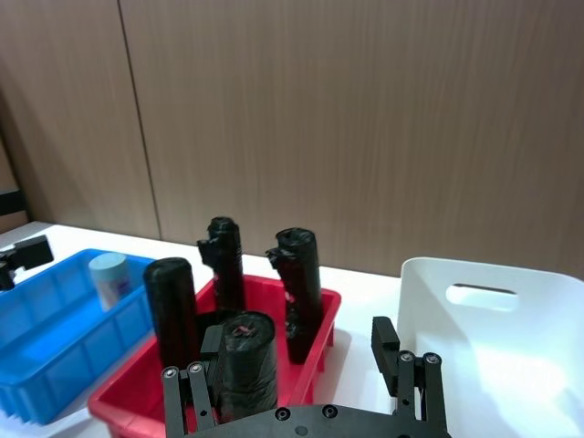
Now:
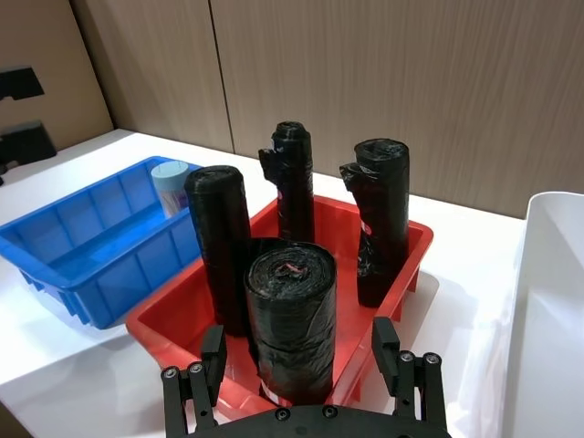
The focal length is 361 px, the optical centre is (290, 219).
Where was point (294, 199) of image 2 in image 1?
[228, 279]
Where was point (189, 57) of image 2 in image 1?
[117, 156]
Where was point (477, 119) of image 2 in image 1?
[363, 205]
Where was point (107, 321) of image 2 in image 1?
[51, 415]
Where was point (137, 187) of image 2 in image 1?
[70, 280]
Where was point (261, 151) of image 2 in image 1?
[199, 242]
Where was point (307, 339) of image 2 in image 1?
[259, 381]
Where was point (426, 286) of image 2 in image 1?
[341, 340]
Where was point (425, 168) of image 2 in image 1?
[330, 244]
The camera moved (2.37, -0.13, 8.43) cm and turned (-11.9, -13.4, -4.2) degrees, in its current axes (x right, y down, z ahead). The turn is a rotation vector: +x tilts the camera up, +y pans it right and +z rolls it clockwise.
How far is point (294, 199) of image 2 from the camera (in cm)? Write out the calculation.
Same point in image 1: (228, 279)
Lens distortion: small
Without the rotation = (228, 279) rotated by (11.9, 13.4, 4.2) degrees = (312, 201)
Disparity in x = 312 - 294 = 18 px
Pixels from centre = 312 - 290 = 22 px
Depth = (focal length · move right - pixels from centre · move ahead) / disparity = (361 · 2.37 - 22 · 8.43) / 18 = (855.57 - 185.46) / 18 = 670.11 / 18 = 37.2 cm
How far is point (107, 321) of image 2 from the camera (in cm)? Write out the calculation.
Same point in image 1: (51, 415)
Lens distortion: small
Without the rotation = (51, 415) rotated by (11.9, 13.4, 4.2) degrees = (162, 299)
Disparity in x = 162 - 107 = 55 px
Pixels from centre = 162 - 290 = -128 px
Depth = (focal length · move right - pixels from centre · move ahead) / disparity = (361 · 2.37 - (-128) · 8.43) / 55 = (855.57 - (-1079.04)) / 55 = 1934.61 / 55 = 35.2 cm
